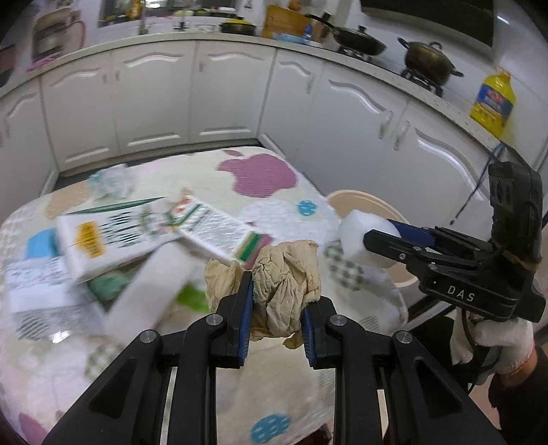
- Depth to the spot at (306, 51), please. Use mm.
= 799
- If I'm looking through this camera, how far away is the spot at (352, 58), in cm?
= 60.7
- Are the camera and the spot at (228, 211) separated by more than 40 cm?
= no
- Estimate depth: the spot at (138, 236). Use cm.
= 16.2
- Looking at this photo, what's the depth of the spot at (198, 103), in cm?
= 108.9
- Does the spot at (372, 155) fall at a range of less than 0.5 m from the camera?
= no
